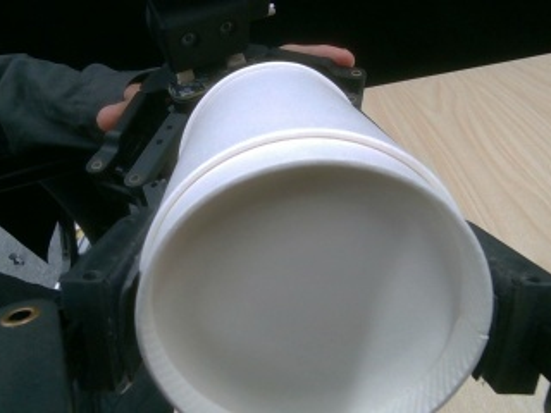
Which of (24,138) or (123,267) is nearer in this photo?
(123,267)

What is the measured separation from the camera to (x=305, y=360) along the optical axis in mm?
71

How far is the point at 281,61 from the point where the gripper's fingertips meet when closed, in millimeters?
119

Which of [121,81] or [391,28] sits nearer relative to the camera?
[121,81]

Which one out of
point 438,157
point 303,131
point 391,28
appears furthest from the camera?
point 391,28

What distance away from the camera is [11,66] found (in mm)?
291

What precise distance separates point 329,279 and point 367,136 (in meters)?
0.03

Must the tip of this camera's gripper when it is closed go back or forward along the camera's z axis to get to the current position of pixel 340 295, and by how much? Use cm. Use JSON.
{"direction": "back", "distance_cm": 4.6}

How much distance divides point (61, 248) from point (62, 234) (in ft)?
0.16

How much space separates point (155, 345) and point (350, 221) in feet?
0.13

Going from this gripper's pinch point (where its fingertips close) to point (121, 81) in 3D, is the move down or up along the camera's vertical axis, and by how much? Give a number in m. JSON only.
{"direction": "up", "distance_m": 0.098}

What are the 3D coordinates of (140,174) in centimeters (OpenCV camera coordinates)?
(-5.8, -1.4, 15.8)

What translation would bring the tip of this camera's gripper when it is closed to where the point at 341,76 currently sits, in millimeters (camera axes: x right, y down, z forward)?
(32, -74, 84)

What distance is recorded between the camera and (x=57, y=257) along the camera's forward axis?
3.907 ft

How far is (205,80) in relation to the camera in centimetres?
19.3

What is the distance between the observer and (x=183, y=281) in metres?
0.06

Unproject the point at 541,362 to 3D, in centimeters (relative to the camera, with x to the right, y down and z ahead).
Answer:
(4.6, 2.7, 6.7)

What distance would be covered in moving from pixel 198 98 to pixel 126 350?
0.460 feet

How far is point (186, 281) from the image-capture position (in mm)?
63

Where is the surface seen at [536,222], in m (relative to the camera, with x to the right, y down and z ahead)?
(0.188, 0.012, 0.280)

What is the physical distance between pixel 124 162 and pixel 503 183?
0.29m

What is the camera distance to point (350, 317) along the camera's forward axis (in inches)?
2.67

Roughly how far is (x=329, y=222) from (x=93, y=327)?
1.71 inches

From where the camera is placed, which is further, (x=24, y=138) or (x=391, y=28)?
(x=391, y=28)

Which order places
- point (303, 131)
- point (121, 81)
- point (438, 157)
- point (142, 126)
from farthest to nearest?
point (438, 157) → point (121, 81) → point (142, 126) → point (303, 131)

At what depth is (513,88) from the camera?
403 millimetres

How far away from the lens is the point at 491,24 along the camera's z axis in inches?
27.72
